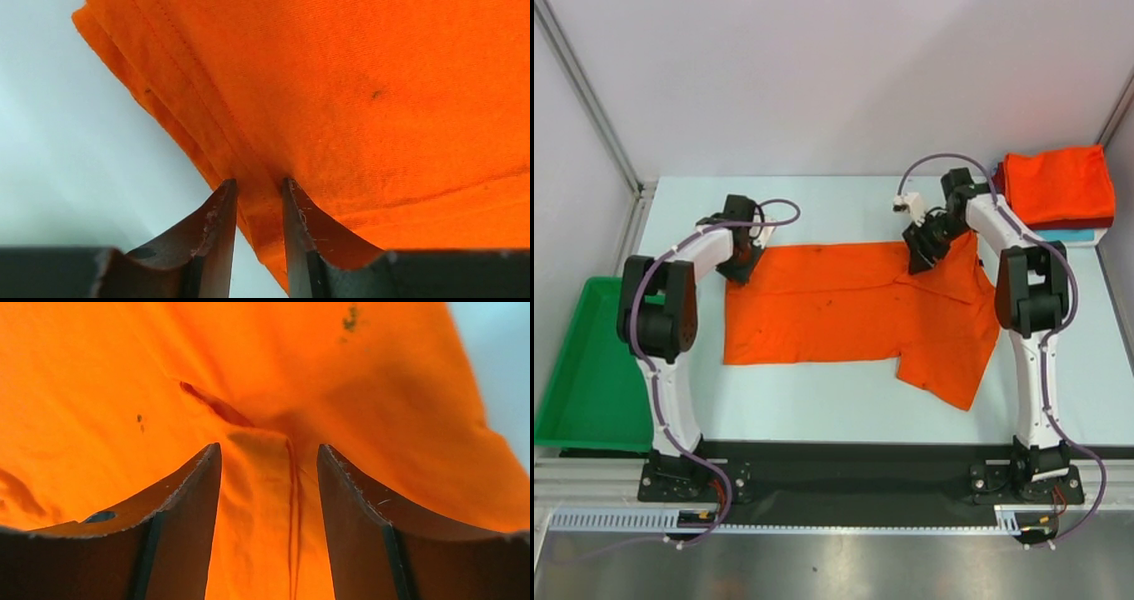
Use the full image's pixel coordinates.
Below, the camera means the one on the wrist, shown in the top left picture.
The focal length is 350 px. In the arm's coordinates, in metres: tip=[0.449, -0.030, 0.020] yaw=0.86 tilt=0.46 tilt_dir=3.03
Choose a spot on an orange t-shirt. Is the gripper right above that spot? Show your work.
Orange t-shirt: at (357, 60)
Where the gripper would land: (260, 175)
Offset right in the image ≈ 0.036 m
Offset up in the image ≈ 0.053 m
Image right, in the arm's axes = (cos(yaw), sin(yaw)) = (cos(0.86), sin(0.86)) = (0.652, 0.758)
Image up, in the arm's axes = (-sin(yaw), cos(yaw)) = (-0.758, 0.652)
Move = offset right × image right + offset up × image up = 0.036 × (0.652, 0.758) + 0.053 × (-0.758, 0.652) = (-0.017, 0.062) m
Target = tip + move = (0.449, -0.030) + (-0.017, 0.062) = (0.432, 0.032) m
Length of the move = √((-0.017)² + 0.062²) = 0.064 m
Lined up (within 0.02 m)? 0.064 ≥ 0.02, so no
